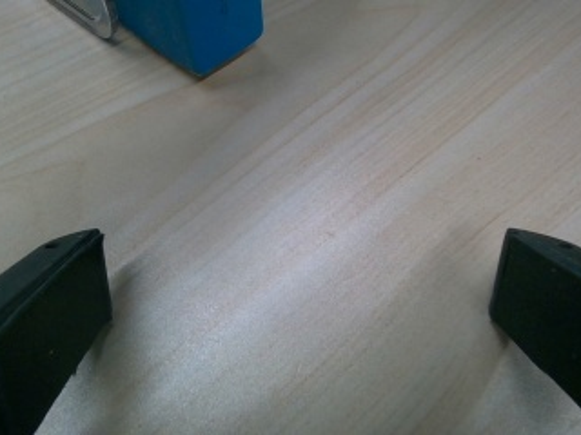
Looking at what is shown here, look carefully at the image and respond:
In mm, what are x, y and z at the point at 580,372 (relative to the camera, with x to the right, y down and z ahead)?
(49, 26, 70)

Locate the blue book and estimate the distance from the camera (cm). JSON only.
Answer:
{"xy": [191, 28], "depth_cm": 11.4}

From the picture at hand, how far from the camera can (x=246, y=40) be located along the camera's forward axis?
13.1 centimetres

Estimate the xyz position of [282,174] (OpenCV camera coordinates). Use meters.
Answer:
(-0.003, -0.013, 0.117)

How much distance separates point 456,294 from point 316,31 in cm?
10.3

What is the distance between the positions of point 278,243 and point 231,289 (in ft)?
0.058

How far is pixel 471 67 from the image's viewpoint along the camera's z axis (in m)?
0.143

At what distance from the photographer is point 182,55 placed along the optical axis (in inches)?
4.88

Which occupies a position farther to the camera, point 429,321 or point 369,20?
point 369,20

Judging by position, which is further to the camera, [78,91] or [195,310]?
[78,91]

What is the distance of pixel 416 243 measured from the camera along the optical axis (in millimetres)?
110

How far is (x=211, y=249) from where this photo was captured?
0.344ft

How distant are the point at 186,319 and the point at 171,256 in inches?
0.69

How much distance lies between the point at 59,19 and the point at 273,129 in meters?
0.095

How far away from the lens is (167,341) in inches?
3.68

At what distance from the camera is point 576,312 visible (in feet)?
0.227

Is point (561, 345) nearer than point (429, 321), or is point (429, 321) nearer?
point (561, 345)

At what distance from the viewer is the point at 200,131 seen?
12.2 centimetres
